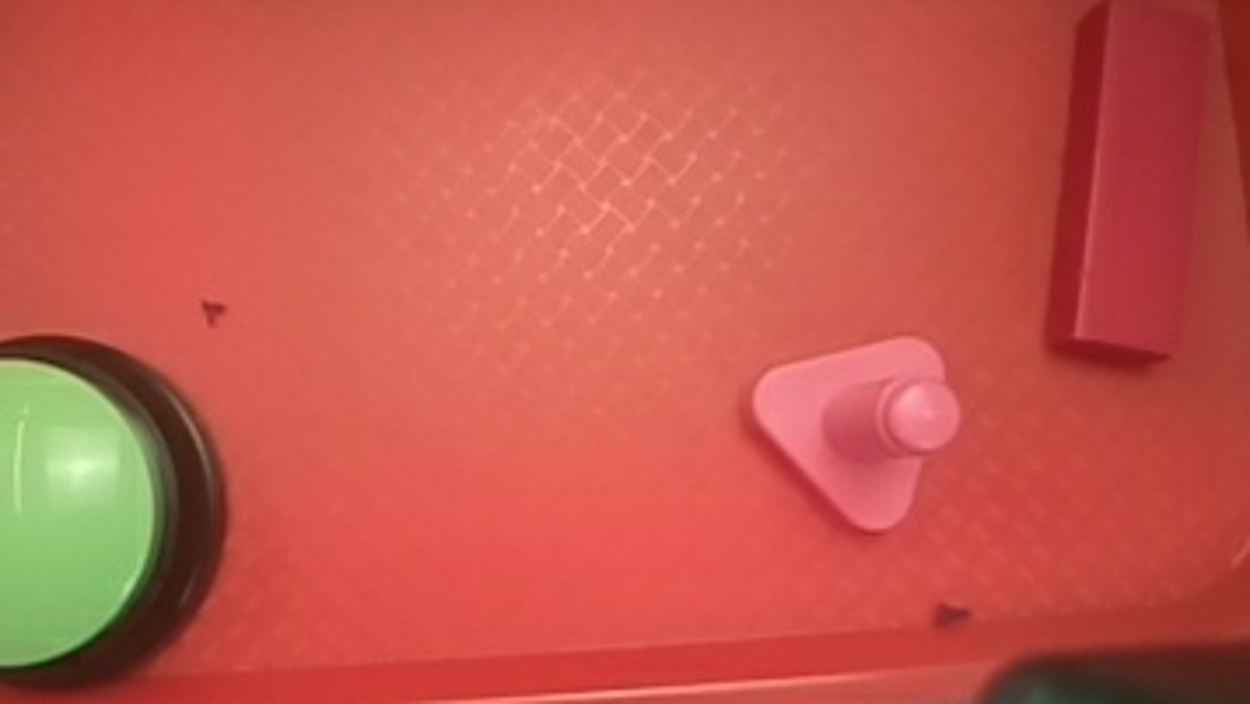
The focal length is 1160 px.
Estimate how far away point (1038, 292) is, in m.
0.298
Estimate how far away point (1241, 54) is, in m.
0.301
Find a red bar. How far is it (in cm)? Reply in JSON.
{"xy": [1136, 176], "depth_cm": 28.7}
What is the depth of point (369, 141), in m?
0.301
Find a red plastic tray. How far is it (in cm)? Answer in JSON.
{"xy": [516, 243], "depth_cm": 29.9}
